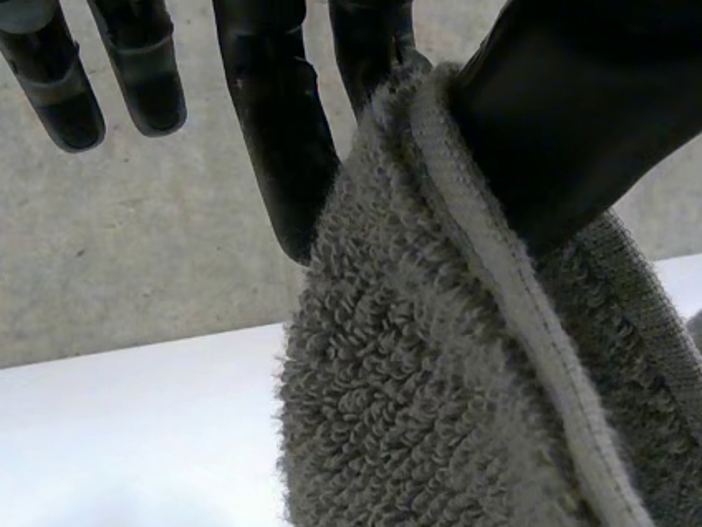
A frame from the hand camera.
Q: Give the depth of pixel 138,333 relative to the camera. In millimeters, please.
A: About 647 mm.
Q: What's the as-the-crow-flies distance from pixel 129,365 to pixel 247,388, in millimeters?
A: That's roughly 136 mm.
Q: which is nearer, pixel 129,365 or pixel 265,526
A: Pixel 265,526 is closer.
Q: Does pixel 35,312 lie beyond 800 mm of the camera?
A: no
Q: How far is pixel 221,128 from me, looking through this camera, in millimeters?
A: It's roughly 642 mm from the lens.
